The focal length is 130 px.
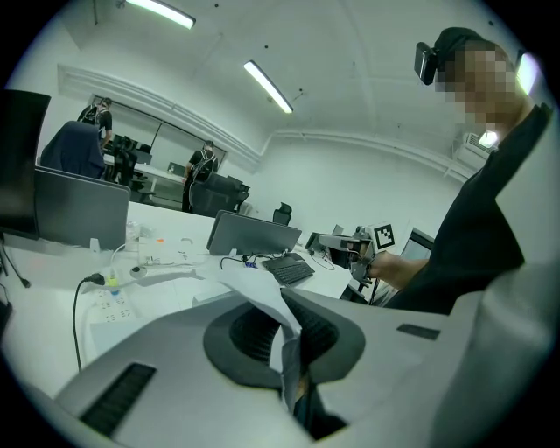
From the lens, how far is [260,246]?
0.897m

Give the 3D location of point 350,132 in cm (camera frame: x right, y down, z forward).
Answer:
(135.9, -176.5, 205.0)

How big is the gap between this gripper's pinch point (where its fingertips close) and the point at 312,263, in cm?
127.2

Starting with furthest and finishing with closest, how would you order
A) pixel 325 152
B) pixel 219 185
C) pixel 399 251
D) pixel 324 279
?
1. pixel 325 152
2. pixel 399 251
3. pixel 219 185
4. pixel 324 279

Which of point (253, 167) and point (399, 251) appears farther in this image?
point (253, 167)

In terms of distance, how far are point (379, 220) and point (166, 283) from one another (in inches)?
104.44

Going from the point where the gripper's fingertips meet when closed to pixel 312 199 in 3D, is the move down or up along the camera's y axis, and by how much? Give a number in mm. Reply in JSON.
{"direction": "up", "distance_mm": 599}

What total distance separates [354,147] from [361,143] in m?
0.339

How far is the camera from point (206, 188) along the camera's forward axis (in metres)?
1.233

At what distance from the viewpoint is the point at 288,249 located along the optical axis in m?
1.204

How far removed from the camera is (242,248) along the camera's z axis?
78.8cm

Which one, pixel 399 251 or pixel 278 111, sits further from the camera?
pixel 278 111

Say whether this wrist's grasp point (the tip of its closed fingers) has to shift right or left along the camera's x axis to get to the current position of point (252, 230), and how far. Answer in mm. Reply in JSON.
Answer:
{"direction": "left", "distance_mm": 169}

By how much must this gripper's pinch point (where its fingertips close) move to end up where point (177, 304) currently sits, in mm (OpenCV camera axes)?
(-333, 203, 210)

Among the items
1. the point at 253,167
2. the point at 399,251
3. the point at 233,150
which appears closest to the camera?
the point at 399,251

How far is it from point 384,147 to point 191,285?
2.982 meters

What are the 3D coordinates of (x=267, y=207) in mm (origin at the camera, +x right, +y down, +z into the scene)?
(-319, -445, 3464)

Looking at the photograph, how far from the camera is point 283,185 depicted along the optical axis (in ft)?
10.699

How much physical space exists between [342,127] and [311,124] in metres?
0.849

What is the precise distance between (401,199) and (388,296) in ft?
5.824

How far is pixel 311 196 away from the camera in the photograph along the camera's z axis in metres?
2.780

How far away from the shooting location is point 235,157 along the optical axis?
3.461m

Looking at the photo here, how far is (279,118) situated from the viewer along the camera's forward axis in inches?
123.45

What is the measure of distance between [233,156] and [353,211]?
3.366 meters

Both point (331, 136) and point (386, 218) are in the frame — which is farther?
point (331, 136)

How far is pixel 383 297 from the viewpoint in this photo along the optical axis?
93.7cm

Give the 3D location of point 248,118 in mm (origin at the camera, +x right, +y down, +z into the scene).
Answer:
(-830, -2903, 2997)
